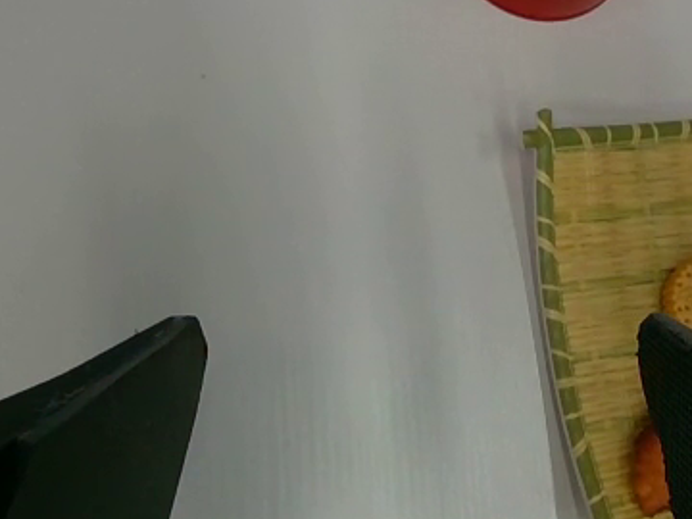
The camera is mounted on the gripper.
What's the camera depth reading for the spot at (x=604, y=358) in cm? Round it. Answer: about 36 cm
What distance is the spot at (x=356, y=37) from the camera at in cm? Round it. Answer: about 38 cm
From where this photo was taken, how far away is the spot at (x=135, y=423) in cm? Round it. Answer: about 12 cm
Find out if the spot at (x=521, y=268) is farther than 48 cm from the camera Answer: no
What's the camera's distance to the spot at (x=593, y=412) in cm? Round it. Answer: about 35 cm
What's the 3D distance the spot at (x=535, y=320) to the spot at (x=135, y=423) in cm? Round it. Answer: about 27 cm
